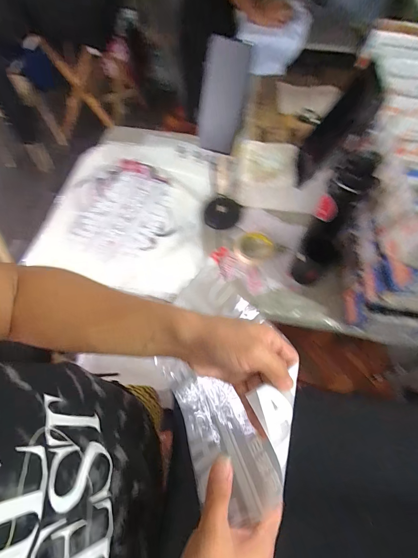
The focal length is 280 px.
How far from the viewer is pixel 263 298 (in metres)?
0.647

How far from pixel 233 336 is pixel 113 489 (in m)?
0.187

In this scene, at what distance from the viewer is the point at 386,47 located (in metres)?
0.545

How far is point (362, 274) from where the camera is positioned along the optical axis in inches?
22.44

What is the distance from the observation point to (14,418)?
7.14 inches

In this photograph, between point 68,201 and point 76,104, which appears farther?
point 76,104

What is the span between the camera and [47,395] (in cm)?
22.5

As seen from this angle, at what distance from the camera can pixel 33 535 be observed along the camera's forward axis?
0.565 ft

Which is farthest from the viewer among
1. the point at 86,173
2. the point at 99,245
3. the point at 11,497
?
the point at 86,173

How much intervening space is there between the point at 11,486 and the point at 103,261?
558mm

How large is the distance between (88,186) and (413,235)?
2.645 ft

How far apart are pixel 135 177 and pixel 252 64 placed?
2.715ft

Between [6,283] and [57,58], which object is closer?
[6,283]

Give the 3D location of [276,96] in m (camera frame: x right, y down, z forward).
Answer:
(0.297, -0.803, 1.216)

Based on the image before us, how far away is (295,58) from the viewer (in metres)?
1.194

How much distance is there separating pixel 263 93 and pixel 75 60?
4.573ft

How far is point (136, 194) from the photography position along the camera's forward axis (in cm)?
79.9

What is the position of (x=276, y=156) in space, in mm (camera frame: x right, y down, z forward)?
(176, -318, 721)

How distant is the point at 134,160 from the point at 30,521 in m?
0.859

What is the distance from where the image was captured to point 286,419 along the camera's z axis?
26.0 cm

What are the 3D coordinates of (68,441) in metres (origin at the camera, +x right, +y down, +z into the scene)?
(-0.114, 0.132, 0.224)

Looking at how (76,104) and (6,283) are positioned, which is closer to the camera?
(6,283)

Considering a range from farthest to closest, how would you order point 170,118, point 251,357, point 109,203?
point 170,118
point 109,203
point 251,357
